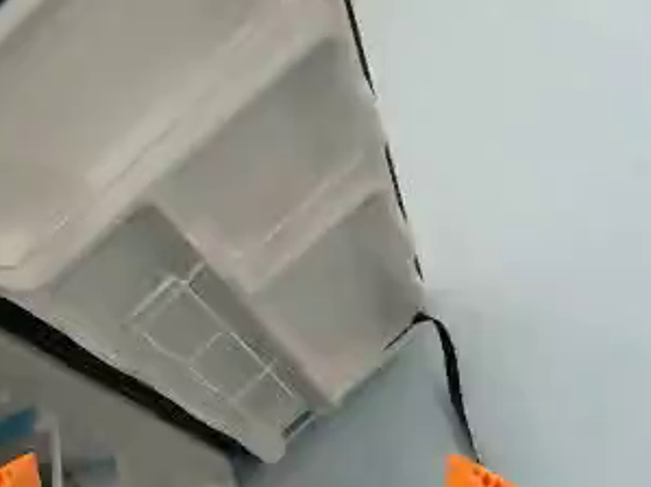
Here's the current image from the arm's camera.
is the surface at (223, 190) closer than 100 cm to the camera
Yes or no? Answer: yes
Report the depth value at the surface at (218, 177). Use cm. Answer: 50.0 cm
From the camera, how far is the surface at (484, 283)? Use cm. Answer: 96.1 cm
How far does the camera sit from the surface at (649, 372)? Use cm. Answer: 80.0 cm
